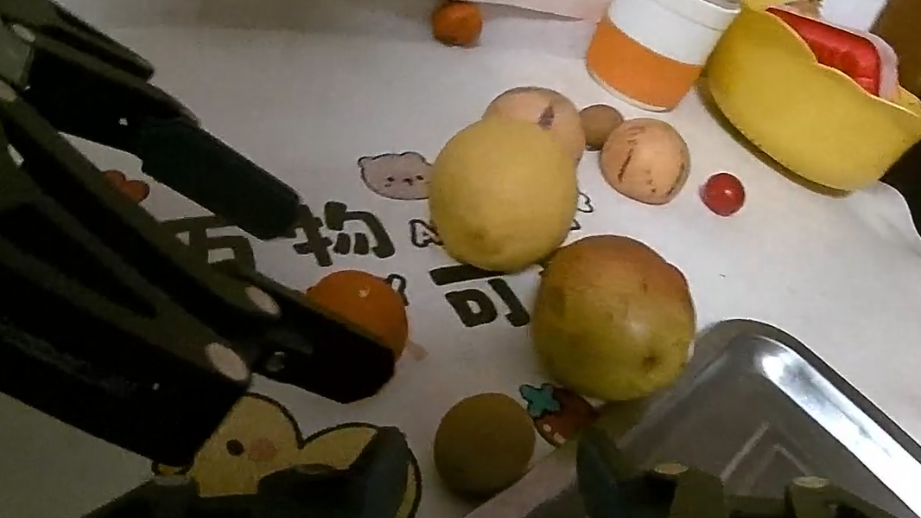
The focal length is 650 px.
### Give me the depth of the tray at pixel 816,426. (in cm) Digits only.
24.9

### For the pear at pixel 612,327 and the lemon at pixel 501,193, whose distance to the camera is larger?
lemon

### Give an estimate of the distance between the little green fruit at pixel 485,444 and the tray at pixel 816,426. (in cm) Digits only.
16.2

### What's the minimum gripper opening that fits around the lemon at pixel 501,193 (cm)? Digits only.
5.5

